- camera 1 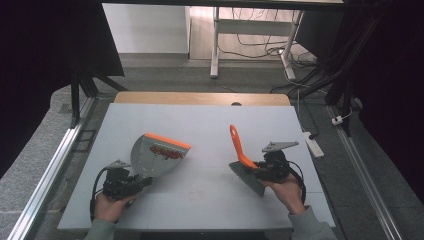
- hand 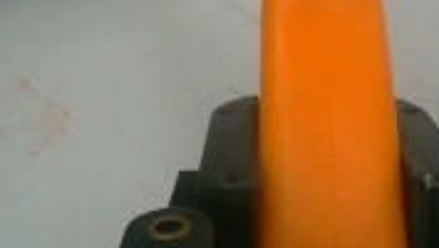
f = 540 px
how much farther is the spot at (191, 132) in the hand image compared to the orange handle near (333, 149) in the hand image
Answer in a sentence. Along the optical axis, the spot at (191, 132) in the hand image is offset behind the orange handle near (333, 149) in the hand image by 13.5 centimetres.
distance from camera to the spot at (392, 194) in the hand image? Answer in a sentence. Measured from the camera, the spot at (392, 194) in the hand image is 8.0 centimetres away.
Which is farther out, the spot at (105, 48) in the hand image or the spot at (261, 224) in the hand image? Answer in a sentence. For the spot at (105, 48) in the hand image versus the spot at (261, 224) in the hand image, the deeper object is the spot at (105, 48) in the hand image.
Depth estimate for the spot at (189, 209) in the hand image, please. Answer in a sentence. The distance from the camera to the spot at (189, 209) in the hand image is 7.6 centimetres.
